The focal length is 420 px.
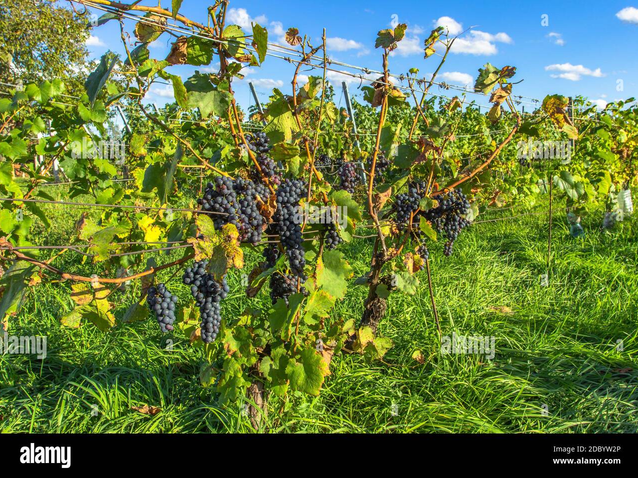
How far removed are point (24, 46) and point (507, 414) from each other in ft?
50.9

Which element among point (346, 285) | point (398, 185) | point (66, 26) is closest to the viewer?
point (346, 285)

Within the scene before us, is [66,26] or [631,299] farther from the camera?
[66,26]

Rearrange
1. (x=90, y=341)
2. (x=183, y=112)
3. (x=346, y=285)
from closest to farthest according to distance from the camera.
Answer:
1. (x=346, y=285)
2. (x=90, y=341)
3. (x=183, y=112)

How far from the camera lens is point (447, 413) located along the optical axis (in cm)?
215

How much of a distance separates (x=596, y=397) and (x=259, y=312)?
1.80 metres

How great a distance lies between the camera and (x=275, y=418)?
2.18 metres

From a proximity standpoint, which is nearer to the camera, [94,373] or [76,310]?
[76,310]

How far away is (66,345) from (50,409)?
0.65 metres

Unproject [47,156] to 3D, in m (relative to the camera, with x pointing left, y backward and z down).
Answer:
(2.30, -3.60, -0.70)

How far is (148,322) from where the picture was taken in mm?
3117

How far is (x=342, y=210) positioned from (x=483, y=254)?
323 cm

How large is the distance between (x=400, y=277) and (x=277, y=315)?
2.39 feet

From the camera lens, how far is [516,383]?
2.39m

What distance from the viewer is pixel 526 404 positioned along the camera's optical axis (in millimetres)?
2227

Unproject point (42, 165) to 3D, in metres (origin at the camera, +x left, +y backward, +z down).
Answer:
(2.28, -3.50, -0.61)

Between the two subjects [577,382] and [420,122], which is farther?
[420,122]

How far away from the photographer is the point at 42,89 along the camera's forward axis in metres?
2.95

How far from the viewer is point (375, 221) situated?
6.66 feet

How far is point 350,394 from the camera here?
2351 mm

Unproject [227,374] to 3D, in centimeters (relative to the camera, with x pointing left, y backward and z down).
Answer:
(40, -185, 59)

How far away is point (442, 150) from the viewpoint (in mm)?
2170
